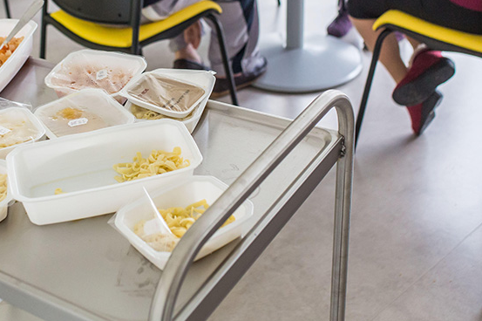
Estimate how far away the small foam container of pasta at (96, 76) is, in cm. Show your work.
Opposite edges: (45, 83), (146, 64)
True span ≈ 21.3 cm
Span in pixels = √((146 - 45)² + (83 - 64)²) = 103 px
Focal length ≈ 660 px
Distance from the camera = focal length × true span / span in pixels = 660 × 21.3 / 103 = 136.5 cm
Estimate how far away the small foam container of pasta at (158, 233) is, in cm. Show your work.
Opposite edges: (140, 253), (249, 200)
True span ≈ 17.4 cm
Span in pixels = √((249 - 140)² + (253 - 200)²) = 121 px
Distance from the camera = focal length × true span / span in pixels = 660 × 17.4 / 121 = 94.9 cm
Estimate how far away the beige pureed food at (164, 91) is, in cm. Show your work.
Opposite edges: (128, 85), (197, 103)
True span ≈ 13.7 cm
Span in pixels = √((197 - 128)² + (103 - 85)²) = 71 px
Distance from the camera = focal length × true span / span in pixels = 660 × 13.7 / 71 = 127.4 cm
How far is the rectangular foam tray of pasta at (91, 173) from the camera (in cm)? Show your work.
Opposite edges: (9, 189), (200, 151)
True span ≈ 31.6 cm
Span in pixels = √((200 - 9)² + (189 - 151)²) = 195 px
Distance from the camera = focal length × true span / span in pixels = 660 × 31.6 / 195 = 107.0 cm
